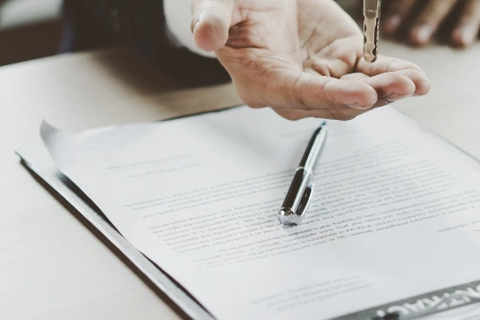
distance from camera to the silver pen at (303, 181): 72.4 cm
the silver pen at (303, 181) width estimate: 1.2 cm
